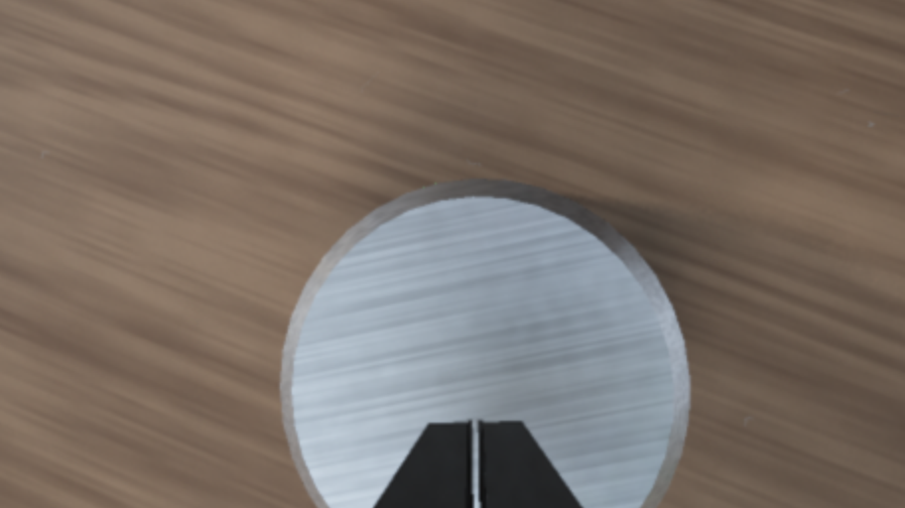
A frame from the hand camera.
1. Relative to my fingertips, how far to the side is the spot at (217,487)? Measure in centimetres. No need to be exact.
left 7 cm
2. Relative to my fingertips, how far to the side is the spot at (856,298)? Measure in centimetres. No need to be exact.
right 9 cm
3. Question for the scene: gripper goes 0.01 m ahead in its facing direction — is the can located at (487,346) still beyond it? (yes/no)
yes
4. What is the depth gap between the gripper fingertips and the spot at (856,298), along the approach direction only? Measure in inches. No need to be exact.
approx. 2 in
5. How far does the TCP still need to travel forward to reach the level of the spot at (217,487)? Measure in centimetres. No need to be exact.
approx. 5 cm
